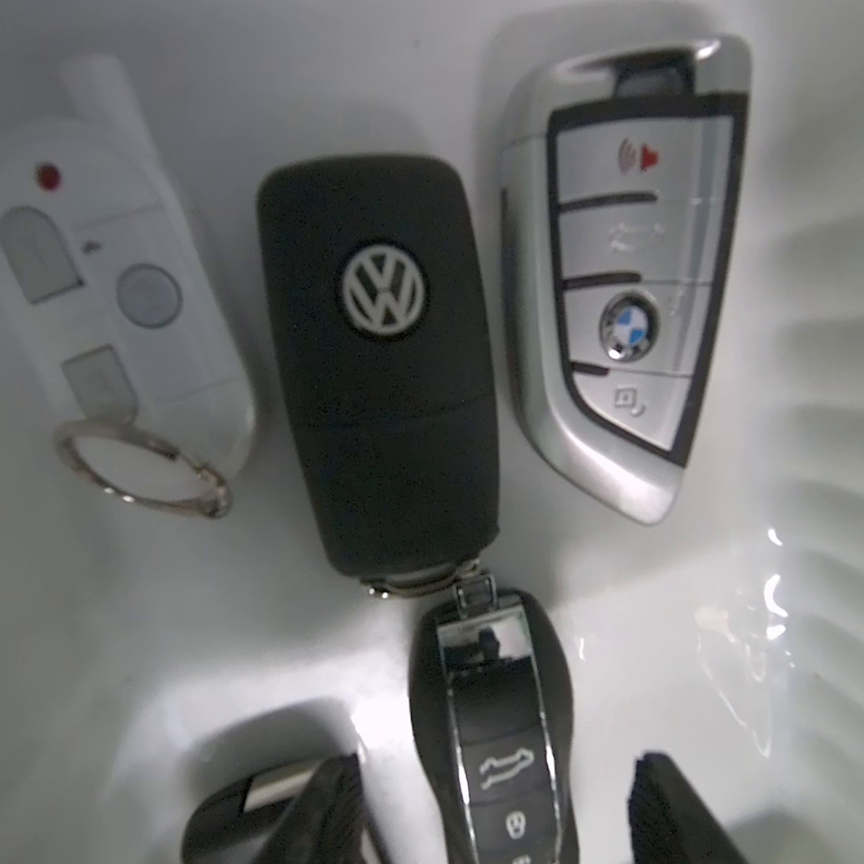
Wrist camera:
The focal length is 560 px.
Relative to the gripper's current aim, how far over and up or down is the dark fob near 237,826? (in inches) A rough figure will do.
2 in left, 1 in down

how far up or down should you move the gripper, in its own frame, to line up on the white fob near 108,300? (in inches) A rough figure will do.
3 in up

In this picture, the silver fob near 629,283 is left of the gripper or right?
right

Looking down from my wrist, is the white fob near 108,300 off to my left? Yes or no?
yes

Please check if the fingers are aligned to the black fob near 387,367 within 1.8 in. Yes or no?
no

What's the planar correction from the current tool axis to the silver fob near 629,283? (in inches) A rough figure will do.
1 in right, 3 in up

